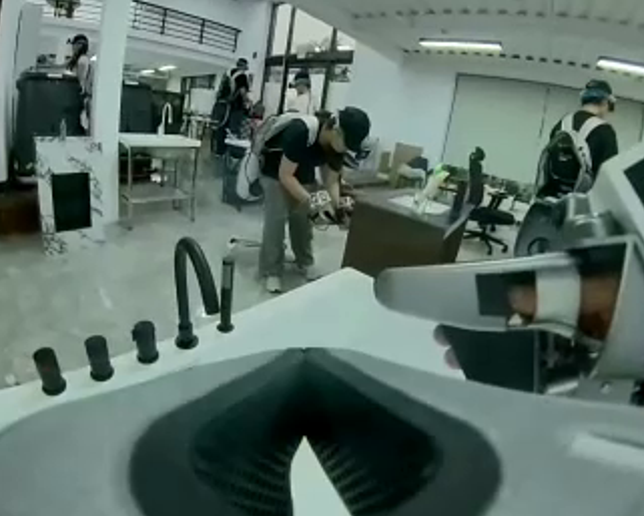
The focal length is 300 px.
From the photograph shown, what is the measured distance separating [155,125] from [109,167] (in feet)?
2.518

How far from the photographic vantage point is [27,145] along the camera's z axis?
1800 mm

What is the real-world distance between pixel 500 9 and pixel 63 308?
4.991 meters

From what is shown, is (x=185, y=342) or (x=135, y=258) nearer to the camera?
(x=185, y=342)

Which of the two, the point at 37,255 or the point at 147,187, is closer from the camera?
the point at 37,255

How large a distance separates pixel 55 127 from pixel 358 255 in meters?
2.737

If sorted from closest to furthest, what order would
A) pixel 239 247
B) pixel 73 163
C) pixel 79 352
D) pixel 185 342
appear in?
pixel 185 342 → pixel 79 352 → pixel 73 163 → pixel 239 247

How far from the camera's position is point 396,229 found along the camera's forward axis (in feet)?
4.432

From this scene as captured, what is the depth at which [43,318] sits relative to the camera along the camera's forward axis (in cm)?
126.9

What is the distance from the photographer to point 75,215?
69.99 inches

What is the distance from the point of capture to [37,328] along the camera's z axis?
120.4 centimetres

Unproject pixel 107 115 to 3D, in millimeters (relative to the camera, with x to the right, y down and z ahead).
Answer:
(-1809, -1144, 1999)

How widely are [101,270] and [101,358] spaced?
5.518 ft

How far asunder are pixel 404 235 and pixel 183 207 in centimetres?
262.6

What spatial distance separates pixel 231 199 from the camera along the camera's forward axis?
136.17 inches

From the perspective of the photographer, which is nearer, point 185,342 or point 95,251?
point 185,342

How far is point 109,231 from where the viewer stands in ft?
7.374

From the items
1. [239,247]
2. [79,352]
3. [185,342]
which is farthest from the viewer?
[239,247]

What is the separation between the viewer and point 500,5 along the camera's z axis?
2467mm

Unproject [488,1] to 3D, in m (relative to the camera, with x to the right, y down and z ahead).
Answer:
(1.986, -2.856, 2.469)

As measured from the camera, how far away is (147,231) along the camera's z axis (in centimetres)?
242.6

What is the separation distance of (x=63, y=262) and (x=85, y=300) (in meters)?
0.513

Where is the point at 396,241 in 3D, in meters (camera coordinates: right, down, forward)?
(0.340, -0.069, 1.367)
